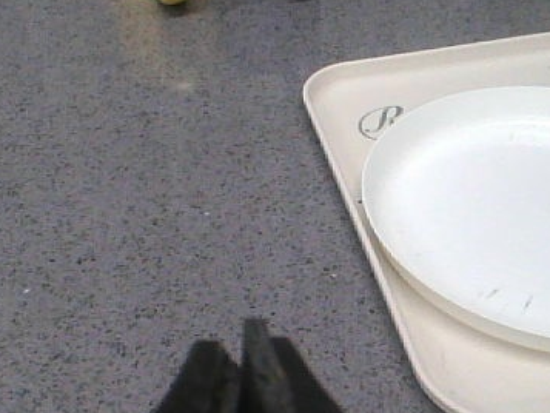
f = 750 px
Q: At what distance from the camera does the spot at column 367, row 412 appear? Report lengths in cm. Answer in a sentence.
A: Relative to the camera, the spot at column 367, row 412 sits at a depth of 30.6 centimetres.
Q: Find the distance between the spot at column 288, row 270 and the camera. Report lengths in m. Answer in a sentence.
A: Along the camera's viewing axis, the spot at column 288, row 270 is 0.366 metres out.
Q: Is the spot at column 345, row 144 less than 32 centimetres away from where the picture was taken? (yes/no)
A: No.
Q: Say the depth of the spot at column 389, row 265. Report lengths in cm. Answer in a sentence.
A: The spot at column 389, row 265 has a depth from the camera of 36.4 centimetres.
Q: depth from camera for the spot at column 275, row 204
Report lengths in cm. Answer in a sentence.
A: The distance between the lens and the spot at column 275, row 204 is 40.2 centimetres.
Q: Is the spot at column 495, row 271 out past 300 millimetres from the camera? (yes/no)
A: Yes.
